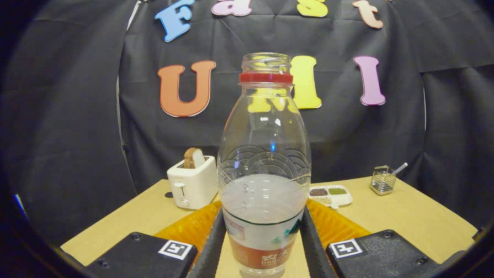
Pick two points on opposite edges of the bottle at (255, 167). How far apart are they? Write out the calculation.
Real size ~ 5.6 cm
Opposite edges: (217, 167), (311, 167)
Size in the image = 311 - 217 = 94 px
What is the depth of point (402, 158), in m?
0.775
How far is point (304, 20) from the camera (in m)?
0.751
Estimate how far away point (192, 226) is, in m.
0.092
